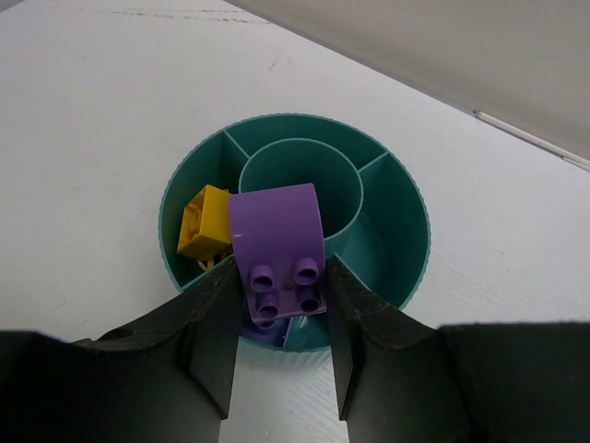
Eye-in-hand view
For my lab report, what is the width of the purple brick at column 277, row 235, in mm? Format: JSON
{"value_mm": 33}
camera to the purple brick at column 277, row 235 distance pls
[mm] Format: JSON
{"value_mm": 130}
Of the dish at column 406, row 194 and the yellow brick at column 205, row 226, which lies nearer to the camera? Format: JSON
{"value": "yellow brick"}
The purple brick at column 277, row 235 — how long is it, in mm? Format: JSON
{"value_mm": 52}
